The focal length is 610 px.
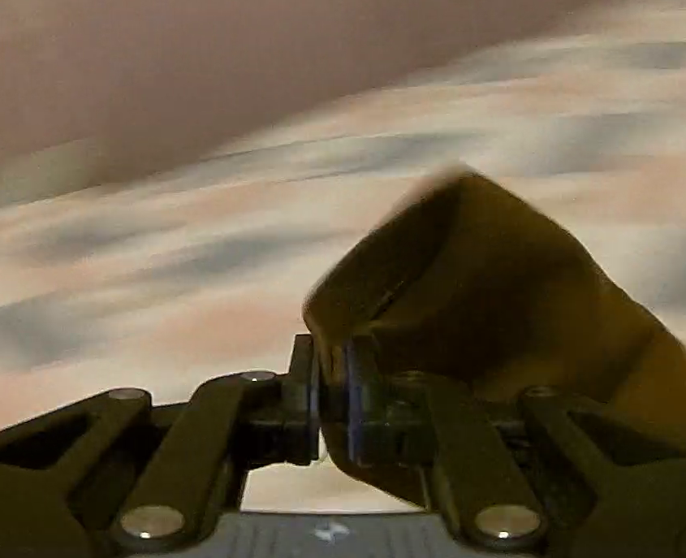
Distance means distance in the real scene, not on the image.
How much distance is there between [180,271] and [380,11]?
92.3 centimetres

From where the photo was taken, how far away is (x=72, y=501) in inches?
2.65

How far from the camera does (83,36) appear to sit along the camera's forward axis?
51.10 inches

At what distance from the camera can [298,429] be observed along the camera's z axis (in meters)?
0.106

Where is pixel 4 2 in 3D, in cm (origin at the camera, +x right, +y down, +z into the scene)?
(-86.7, -67.8, 123.4)

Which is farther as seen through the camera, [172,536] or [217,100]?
[217,100]

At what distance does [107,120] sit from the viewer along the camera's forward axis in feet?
4.635

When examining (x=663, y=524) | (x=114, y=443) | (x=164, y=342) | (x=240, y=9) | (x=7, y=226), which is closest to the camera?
(x=663, y=524)

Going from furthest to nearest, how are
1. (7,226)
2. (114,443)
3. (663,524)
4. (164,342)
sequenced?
(7,226), (164,342), (114,443), (663,524)

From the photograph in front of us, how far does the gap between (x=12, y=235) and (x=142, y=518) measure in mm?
888

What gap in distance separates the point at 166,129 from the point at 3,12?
54.7 cm

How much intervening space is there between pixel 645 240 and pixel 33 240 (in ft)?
2.528

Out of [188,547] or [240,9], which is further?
[240,9]

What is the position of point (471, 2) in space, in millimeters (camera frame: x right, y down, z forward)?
(314, -660, 1319)

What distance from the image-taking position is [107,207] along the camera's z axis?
0.881 meters

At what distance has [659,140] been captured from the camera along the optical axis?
1.856 ft

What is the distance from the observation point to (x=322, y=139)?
87.1 cm

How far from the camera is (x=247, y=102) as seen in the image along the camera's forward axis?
1.406m

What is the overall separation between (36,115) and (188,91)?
43.9 centimetres

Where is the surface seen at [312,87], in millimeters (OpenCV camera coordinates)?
(-74, -459, 1393)

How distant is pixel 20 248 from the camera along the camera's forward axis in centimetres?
77.5

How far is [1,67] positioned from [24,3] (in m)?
0.191

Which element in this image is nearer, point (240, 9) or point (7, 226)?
point (7, 226)
